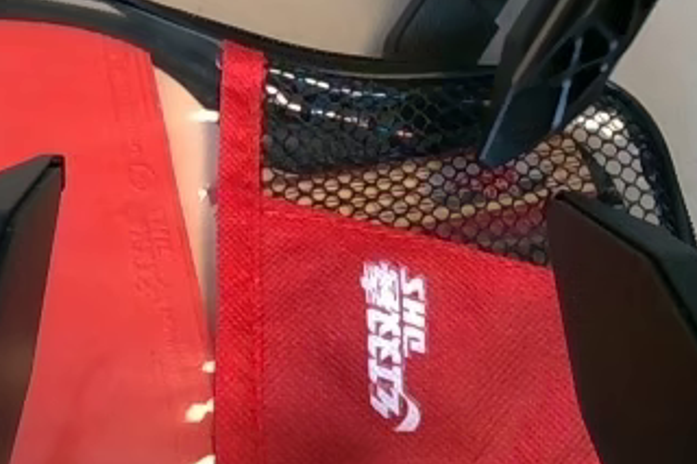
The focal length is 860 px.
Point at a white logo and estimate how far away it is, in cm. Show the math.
Pixel: (395, 297)
Edges: (369, 347), (425, 347)
Span in pixels = 425 - 369 = 56 px
Physical span ~ 1.3 cm
Depth = focal length * physical span / span in pixels = 860 * 1.3 / 56 = 20.0 cm
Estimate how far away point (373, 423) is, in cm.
19.1
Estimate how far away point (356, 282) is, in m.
0.203
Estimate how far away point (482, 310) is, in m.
0.204
